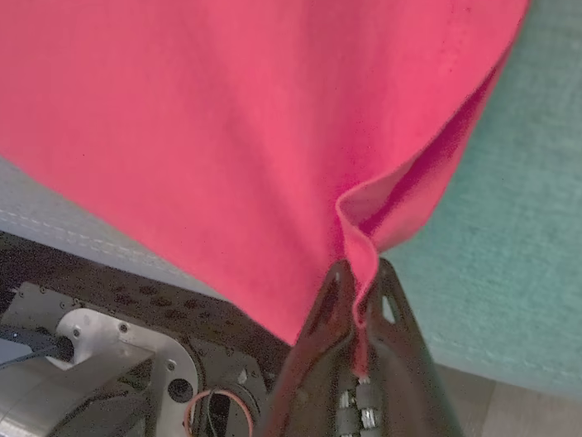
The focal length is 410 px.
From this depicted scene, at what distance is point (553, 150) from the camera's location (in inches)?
4.11

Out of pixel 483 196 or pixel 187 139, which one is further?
pixel 187 139

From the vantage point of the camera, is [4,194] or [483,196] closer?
[483,196]

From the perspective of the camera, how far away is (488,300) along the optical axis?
124mm

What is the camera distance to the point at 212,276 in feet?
0.519

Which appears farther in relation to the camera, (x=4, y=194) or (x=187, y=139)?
(x=4, y=194)

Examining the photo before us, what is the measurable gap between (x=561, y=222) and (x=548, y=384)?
58 mm

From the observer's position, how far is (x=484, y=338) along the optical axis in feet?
0.418

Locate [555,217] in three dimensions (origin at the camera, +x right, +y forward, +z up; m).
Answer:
(0.077, 0.109, 0.001)

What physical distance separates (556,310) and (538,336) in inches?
0.42

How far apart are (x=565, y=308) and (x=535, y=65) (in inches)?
2.87

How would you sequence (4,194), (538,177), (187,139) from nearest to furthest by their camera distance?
1. (538,177)
2. (187,139)
3. (4,194)

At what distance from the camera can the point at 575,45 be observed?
0.096 m

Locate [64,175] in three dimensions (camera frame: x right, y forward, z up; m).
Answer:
(-0.087, 0.173, 0.016)

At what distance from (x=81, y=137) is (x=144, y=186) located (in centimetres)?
2.9

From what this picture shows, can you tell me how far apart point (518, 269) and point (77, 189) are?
0.164m

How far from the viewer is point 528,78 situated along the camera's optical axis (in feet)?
0.335

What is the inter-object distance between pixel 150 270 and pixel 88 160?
48mm

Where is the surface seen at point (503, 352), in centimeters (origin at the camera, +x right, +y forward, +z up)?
(7.1, 12.6, -4.5)

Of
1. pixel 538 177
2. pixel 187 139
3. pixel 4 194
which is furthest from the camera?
pixel 4 194

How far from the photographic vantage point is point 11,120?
171 mm

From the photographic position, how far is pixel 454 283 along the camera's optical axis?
0.126 metres

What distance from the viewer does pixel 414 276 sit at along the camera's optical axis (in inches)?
5.14
